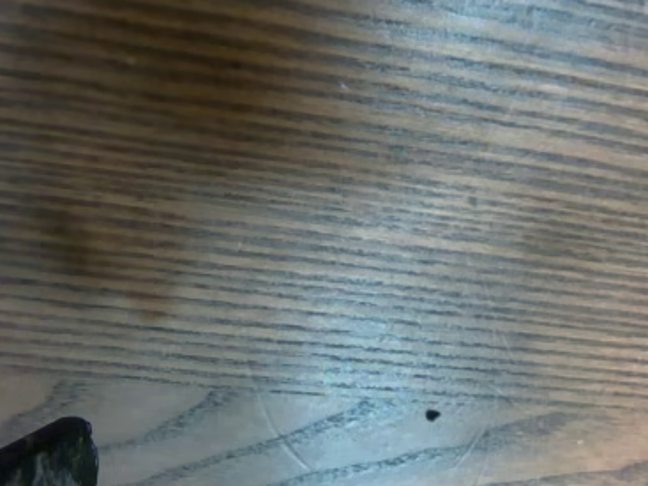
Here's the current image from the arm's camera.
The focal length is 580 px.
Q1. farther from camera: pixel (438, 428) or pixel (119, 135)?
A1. pixel (438, 428)

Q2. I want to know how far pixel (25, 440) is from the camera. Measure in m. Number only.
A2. 0.085

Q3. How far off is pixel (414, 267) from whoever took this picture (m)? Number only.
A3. 0.121

